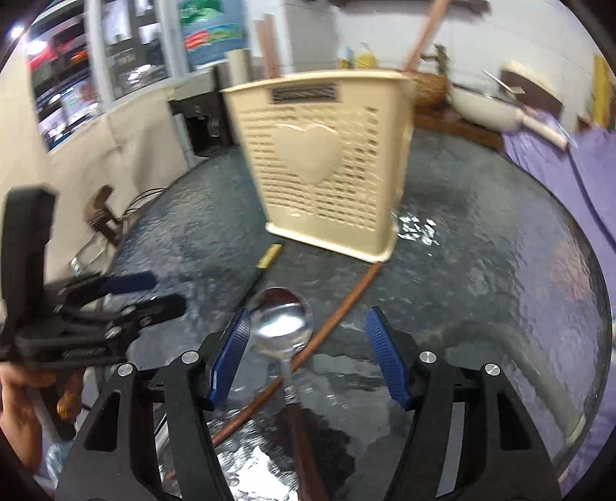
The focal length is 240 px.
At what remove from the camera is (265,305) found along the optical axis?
15.7cm

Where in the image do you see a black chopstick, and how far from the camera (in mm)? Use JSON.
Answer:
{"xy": [270, 256], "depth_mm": 225}

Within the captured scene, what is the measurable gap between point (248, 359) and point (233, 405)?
3.8 cm

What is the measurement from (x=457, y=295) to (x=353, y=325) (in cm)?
9.6

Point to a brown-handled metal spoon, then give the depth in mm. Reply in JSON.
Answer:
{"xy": [281, 324], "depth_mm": 151}

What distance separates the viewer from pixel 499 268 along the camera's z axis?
18.2 centimetres

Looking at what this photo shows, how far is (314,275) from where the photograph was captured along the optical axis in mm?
211

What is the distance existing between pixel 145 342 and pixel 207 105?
923 millimetres

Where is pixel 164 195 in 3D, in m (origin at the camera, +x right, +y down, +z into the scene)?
(-0.275, -0.102, 0.389)

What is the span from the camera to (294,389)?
0.134 metres

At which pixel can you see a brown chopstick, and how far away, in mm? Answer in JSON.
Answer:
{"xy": [339, 312], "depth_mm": 174}

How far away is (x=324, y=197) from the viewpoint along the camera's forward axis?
0.191 metres

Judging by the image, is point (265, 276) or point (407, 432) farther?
point (265, 276)

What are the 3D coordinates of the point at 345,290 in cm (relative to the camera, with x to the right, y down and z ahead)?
(3.2, 3.5, 19.5)

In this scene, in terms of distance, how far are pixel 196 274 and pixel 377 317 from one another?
194 millimetres

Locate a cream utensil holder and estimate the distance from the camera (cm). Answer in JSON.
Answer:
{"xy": [327, 166], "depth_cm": 16.6}

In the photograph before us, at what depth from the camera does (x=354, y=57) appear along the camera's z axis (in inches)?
35.30

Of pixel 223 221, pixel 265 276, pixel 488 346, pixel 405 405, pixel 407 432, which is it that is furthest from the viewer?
pixel 223 221

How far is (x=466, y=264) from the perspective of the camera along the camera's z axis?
0.636ft

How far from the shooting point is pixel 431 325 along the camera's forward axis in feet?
0.521
